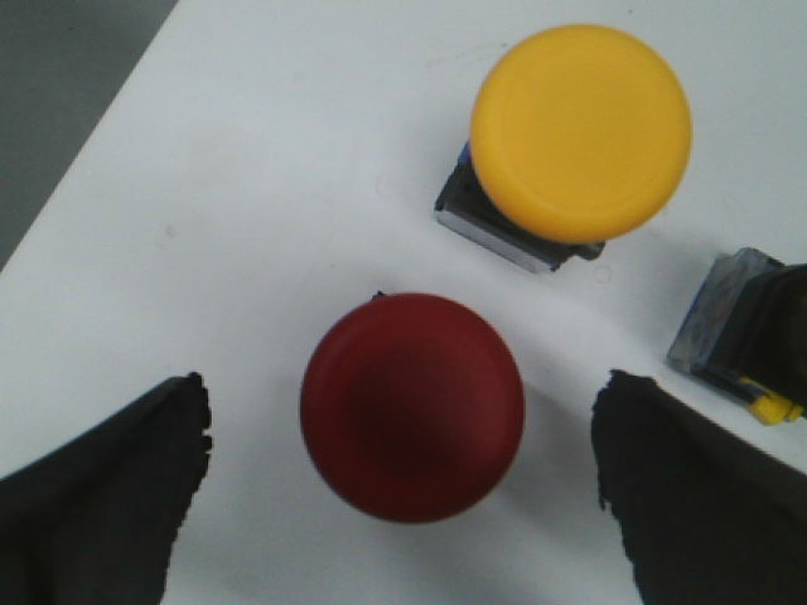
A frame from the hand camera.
Is the red button at pixel column 412, row 403 narrow enough for gripper fingers that max out at 7 cm?
A. Yes
B. No
A. Yes
Can you confirm whether the yellow button at pixel column 581, row 126 is wider than 2.2 cm?
A. Yes
B. No
A. Yes
Someone wants to drag the red button at pixel column 412, row 403 to the yellow button at pixel column 581, row 126. Do they drag it right or left in the picture?
A. right
B. left
A. right
